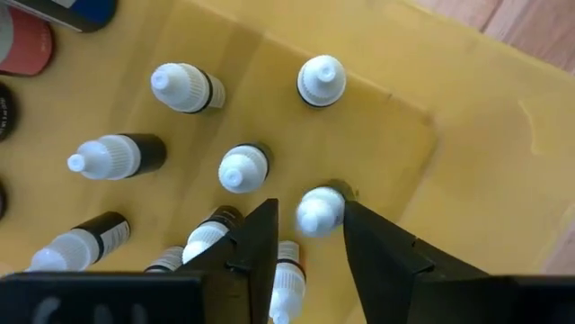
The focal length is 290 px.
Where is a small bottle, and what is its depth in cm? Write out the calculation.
Pixel: (119, 157)
Opposite edges: (117, 135), (117, 179)
Size in the image = 179 - 135 = 44 px
Real size ≈ 1.7 cm
Distance from the camera = focal length * real size / size in the image = 290 * 1.7 / 44 = 11.2 cm
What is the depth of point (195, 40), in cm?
13.7
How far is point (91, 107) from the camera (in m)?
0.143
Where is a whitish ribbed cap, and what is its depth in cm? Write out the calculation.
Pixel: (243, 172)
Opposite edges: (232, 192), (255, 147)
Size in the image = sqrt((255 - 232)^2 + (192 - 147)^2) = 51 px
Real size ≈ 1.9 cm
Distance from the camera = focal length * real size / size in the image = 290 * 1.9 / 51 = 10.8 cm
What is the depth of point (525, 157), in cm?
13.8
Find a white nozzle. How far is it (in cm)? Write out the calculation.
Pixel: (322, 205)
Opposite edges: (320, 187), (320, 236)
Size in the image = 236 - 187 = 49 px
Real size ≈ 1.8 cm
Distance from the camera = focal length * real size / size in the image = 290 * 1.8 / 49 = 10.7 cm
